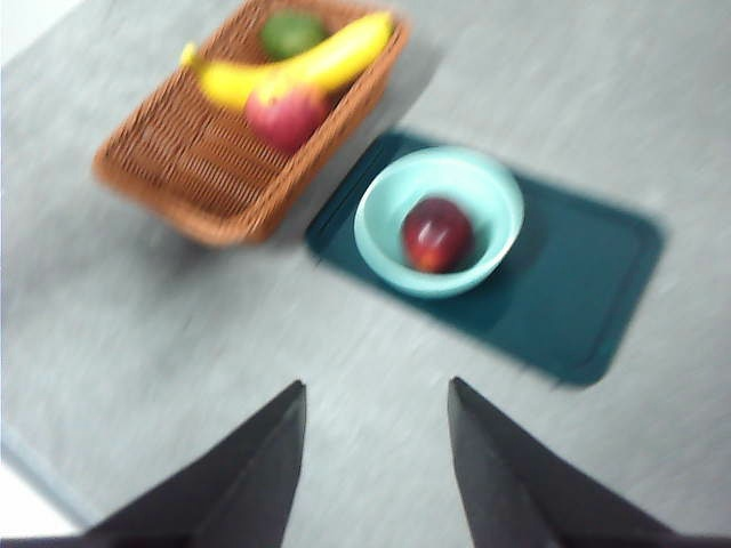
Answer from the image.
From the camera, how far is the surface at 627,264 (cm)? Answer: 40.1 cm
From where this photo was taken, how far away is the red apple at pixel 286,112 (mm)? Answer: 449 mm
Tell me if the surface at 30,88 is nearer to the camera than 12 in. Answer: no
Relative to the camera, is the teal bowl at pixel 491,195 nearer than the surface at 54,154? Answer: yes
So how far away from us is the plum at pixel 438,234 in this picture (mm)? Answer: 376 mm
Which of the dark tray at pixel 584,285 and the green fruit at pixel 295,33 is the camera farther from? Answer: the green fruit
